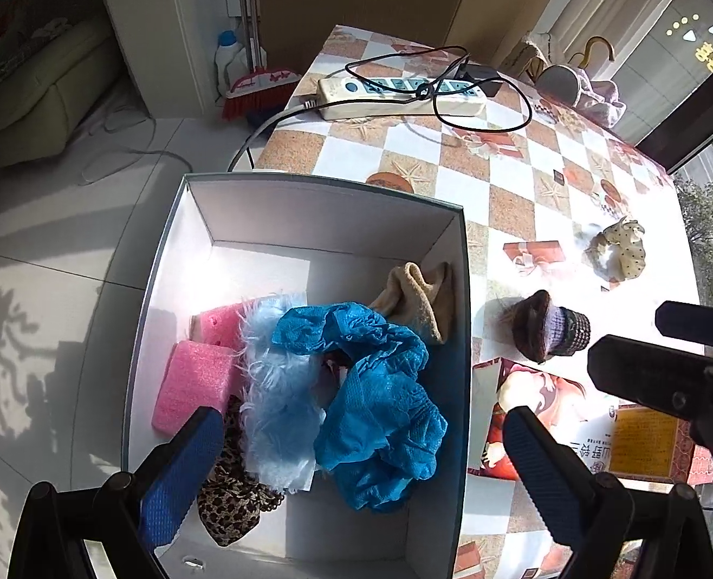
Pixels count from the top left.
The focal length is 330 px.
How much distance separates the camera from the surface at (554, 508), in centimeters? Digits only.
6.2
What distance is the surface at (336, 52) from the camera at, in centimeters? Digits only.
41.6
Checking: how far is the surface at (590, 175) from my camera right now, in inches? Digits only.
16.2
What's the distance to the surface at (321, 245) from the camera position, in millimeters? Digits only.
295
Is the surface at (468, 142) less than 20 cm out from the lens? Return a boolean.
false
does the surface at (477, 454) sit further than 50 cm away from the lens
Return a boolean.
false
